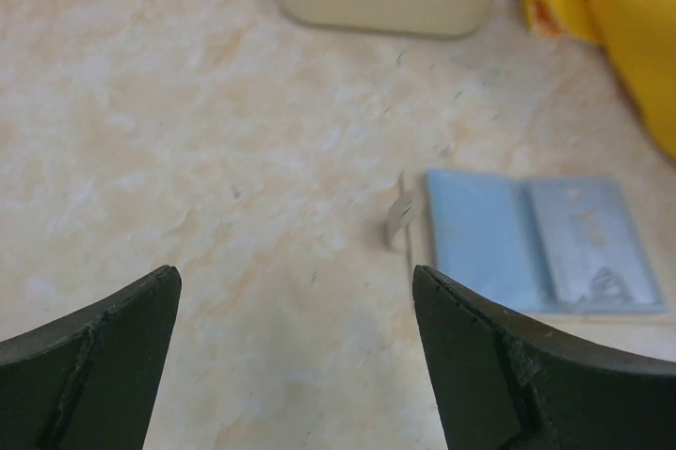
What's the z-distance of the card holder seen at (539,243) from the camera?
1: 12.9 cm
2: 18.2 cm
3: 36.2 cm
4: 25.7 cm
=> 4
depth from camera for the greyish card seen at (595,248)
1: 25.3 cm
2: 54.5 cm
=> 1
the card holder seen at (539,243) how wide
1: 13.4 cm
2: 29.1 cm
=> 1
